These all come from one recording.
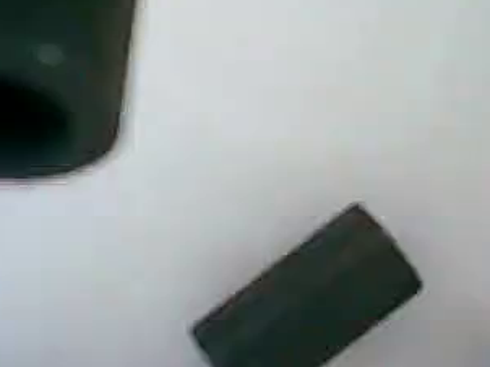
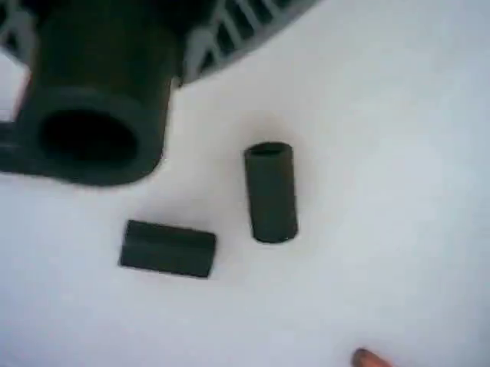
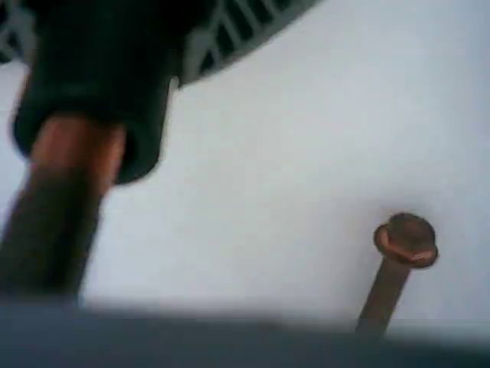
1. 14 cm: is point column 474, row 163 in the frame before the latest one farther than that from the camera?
yes
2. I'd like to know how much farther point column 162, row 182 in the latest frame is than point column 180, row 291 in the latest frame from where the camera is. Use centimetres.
around 3.3 cm
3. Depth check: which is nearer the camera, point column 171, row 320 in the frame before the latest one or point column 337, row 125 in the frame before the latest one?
point column 171, row 320 in the frame before the latest one
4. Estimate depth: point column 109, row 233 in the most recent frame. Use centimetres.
around 22.5 cm
